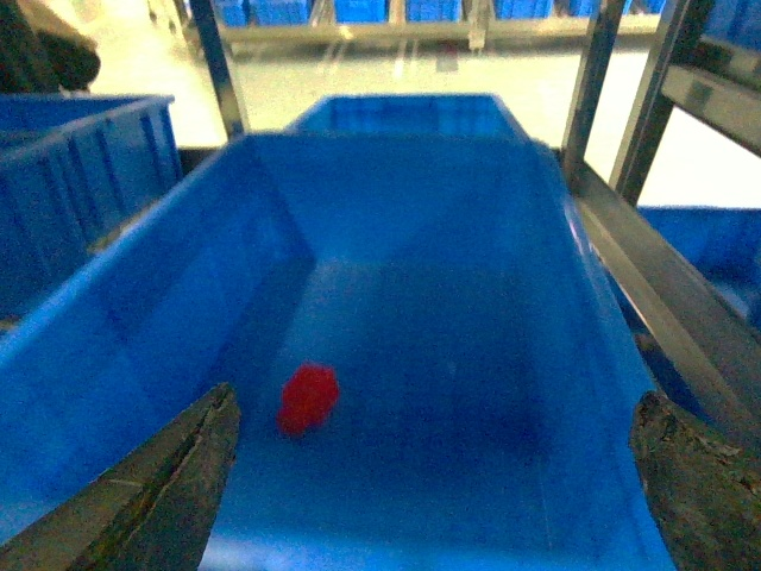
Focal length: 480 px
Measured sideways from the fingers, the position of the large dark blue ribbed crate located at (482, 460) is 66 mm right.
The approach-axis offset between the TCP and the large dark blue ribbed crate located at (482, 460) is 191 mm.
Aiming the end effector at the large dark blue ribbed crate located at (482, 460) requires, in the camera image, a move down.
